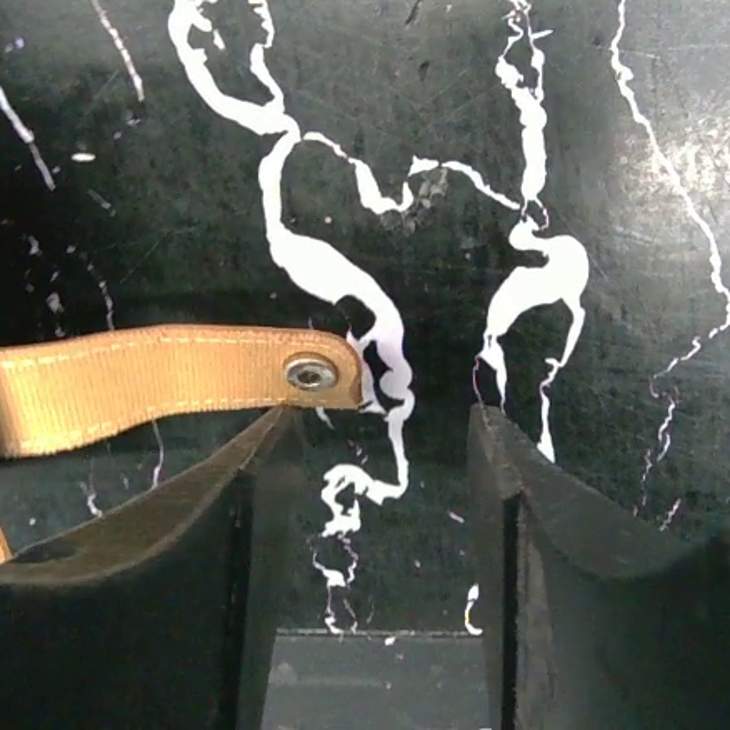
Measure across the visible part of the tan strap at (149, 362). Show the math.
Physical span ≈ 2.2 cm
Edge pixels: (146, 326), (154, 419)
Span in pixels = √((154 − 146)² + (419 − 326)²) = 93 px
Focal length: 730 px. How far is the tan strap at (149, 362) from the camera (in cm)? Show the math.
Depth = focal length × physical span / span in pixels = 730 × 2.2 / 93 = 17.3 cm
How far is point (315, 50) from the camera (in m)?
0.132
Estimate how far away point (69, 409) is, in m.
0.163
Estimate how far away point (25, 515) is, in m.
0.196
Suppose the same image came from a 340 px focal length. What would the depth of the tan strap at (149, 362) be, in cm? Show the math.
Depth = focal length × physical span / span in pixels = 340 × 2.2 / 93 = 8.0 cm
